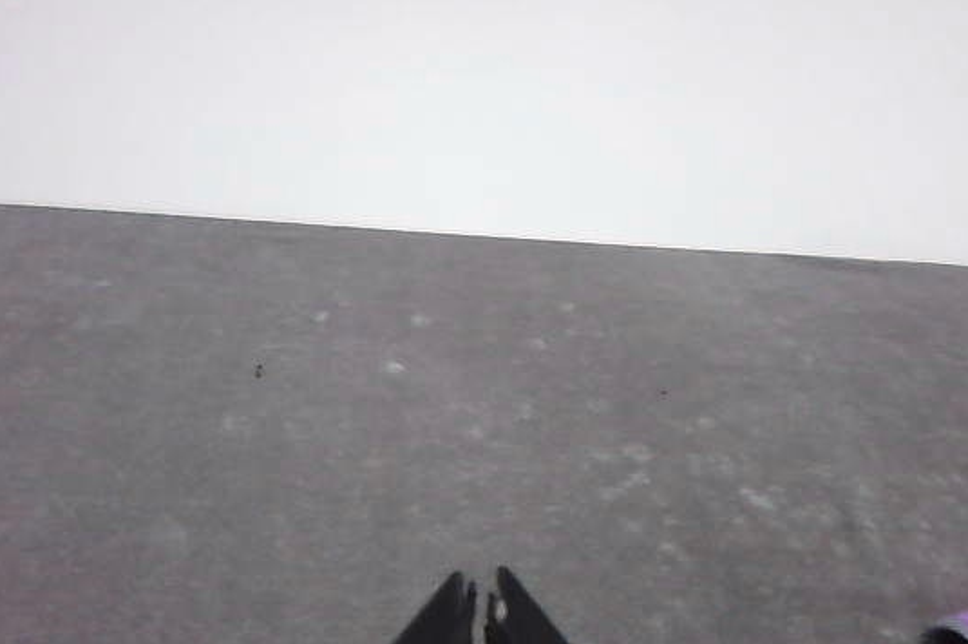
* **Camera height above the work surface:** 219 millimetres
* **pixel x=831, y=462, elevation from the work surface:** 0 millimetres
